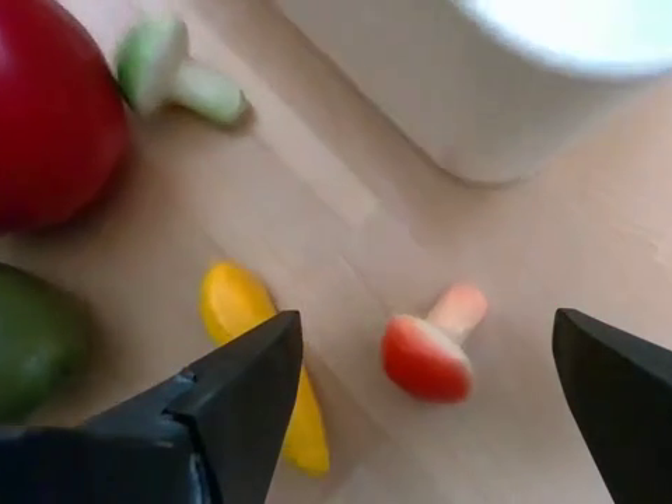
Input: In the image from the wrist camera, what shift lines the gripper up on the green fruit at <14, 324>? Use a full sentence.
Output: In the plane at right angles to the fingers, the tool must move to align with the green fruit at <14, 324> by 9.7 cm to the left and 0.3 cm up.
Input: alignment move for the green-capped mushroom at <160, 77>? Use a full sentence.
Output: The in-plane displacement between the gripper axis and the green-capped mushroom at <160, 77> amounts to 7.4 cm to the left and 5.7 cm up.
Input: Fingertips to the tiny red mushroom at <424, 359>: how far? Use a full sentence.
Output: The distance separating the tiny red mushroom at <424, 359> from the fingertips is 1.3 cm.
Input: Teleop check — nudging the hand 6 cm forward, would it still be short of the green-capped mushroom at <160, 77>?
Output: no
